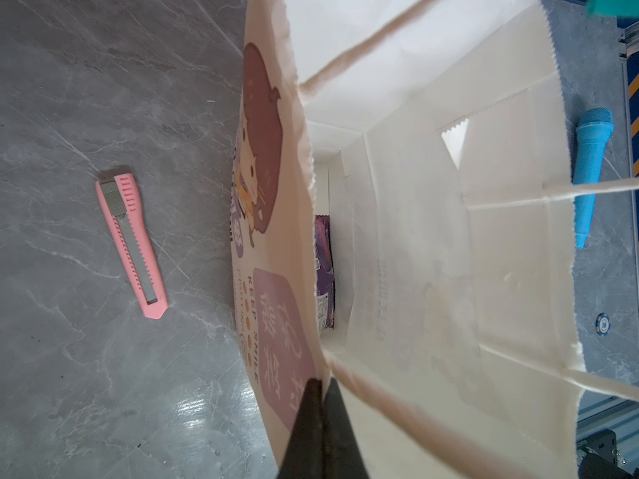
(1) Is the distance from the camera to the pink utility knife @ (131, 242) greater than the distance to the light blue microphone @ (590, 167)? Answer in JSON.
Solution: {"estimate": false}
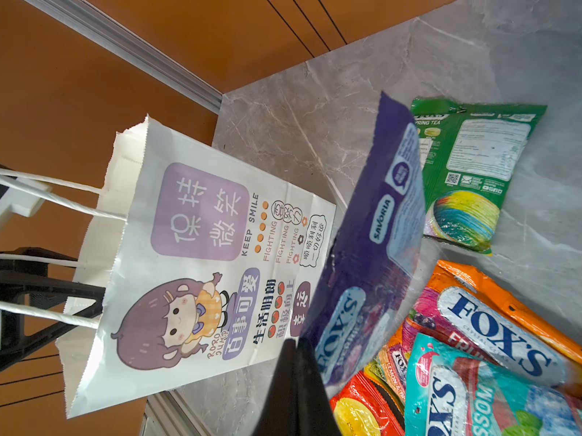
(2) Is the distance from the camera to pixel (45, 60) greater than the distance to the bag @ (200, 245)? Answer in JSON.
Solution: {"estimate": true}
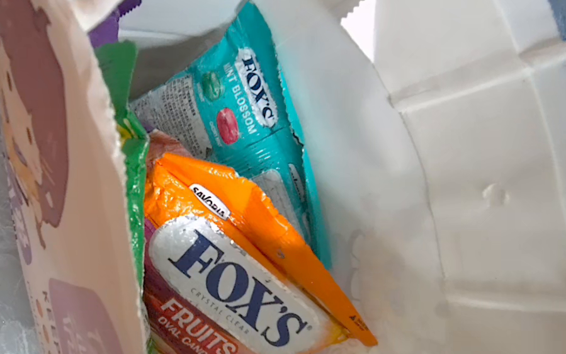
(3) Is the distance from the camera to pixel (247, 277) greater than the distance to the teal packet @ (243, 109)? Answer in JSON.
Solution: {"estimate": false}
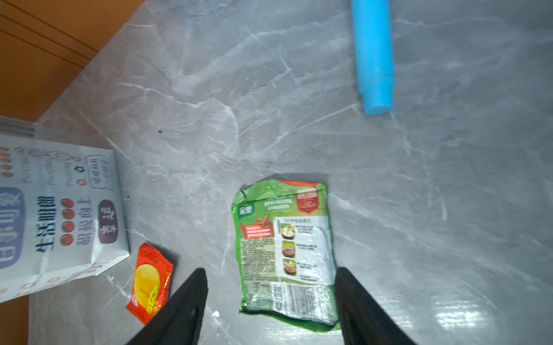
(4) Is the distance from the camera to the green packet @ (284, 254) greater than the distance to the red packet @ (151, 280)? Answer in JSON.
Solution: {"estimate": false}
